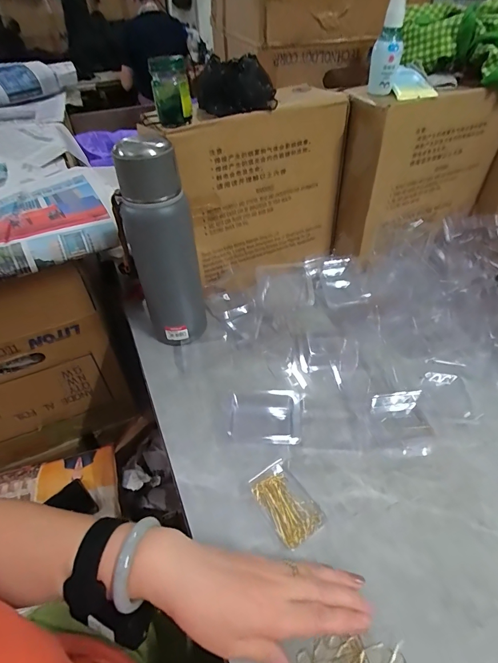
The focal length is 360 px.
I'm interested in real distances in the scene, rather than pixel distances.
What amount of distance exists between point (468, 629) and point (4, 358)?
0.699m

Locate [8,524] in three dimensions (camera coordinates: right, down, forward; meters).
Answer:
(-0.207, 0.166, 0.312)

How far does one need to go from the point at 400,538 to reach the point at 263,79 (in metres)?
0.563

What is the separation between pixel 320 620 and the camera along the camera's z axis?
10.68 inches

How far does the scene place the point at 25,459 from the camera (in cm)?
78.2

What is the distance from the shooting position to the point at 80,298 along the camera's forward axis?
603 mm

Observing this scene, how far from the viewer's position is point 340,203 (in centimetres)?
63.3

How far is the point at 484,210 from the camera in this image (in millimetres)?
689

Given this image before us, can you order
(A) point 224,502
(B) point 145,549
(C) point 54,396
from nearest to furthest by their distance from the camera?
(B) point 145,549, (A) point 224,502, (C) point 54,396

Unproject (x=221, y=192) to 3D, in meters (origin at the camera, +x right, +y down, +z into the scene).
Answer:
(-0.040, -0.199, 0.520)

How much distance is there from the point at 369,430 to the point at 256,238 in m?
0.346

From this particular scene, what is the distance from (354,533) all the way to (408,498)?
0.072m

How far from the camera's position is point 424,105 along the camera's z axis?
0.504 m

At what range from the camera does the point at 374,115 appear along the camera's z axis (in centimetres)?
50.4

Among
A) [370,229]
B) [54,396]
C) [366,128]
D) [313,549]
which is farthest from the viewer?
[54,396]

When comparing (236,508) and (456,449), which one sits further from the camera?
(456,449)

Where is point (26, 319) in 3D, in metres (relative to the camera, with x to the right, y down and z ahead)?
(-0.352, -0.019, 0.574)

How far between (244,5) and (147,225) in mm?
731

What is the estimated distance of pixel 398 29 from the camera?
47.9 centimetres

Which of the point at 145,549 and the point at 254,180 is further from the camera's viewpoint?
the point at 254,180

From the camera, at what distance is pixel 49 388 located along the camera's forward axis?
69.0 cm

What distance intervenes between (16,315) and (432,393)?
2.013 feet

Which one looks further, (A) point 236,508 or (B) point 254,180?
(B) point 254,180
